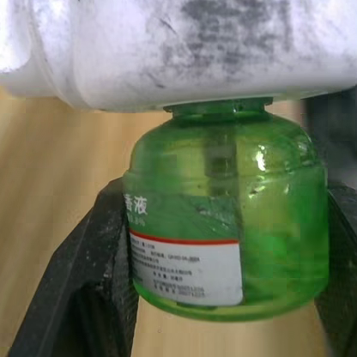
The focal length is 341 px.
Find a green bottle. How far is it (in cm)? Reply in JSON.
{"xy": [227, 207], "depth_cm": 6.0}
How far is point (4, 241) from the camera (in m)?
0.21
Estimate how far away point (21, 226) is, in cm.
21.4
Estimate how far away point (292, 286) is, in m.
0.06
